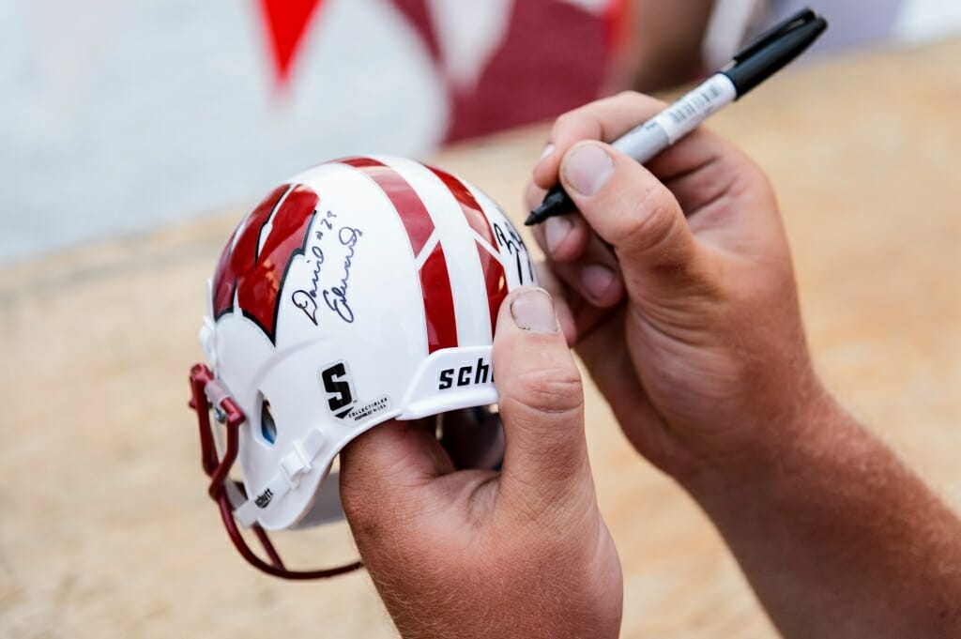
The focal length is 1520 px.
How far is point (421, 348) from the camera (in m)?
0.511
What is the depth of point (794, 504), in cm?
63.4
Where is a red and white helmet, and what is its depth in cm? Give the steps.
Pixel: (344, 327)
Edges: (214, 496), (459, 180)
Size in pixels = sqrt((459 - 214)**2 + (496 - 180)**2) = 400 px
Real size ~ 13.7 cm
Depth = focal length * real size / size in pixels = 1520 * 13.7 / 400 = 52.1 cm
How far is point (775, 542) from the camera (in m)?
0.637
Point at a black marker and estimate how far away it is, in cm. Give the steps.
Pixel: (707, 98)
Edges: (527, 225), (822, 17)
Size in pixels = sqrt((822 - 527)**2 + (225 - 17)**2) = 361 px
Real size ~ 14.0 cm
Depth = focal length * real size / size in pixels = 1520 * 14.0 / 361 = 58.9 cm
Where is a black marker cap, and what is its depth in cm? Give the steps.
Pixel: (774, 50)
Edges: (732, 82), (822, 17)
Size in pixels = sqrt((822 - 732)**2 + (82 - 17)**2) = 111 px
Real size ~ 4.4 cm
Depth = focal length * real size / size in pixels = 1520 * 4.4 / 111 = 60.3 cm
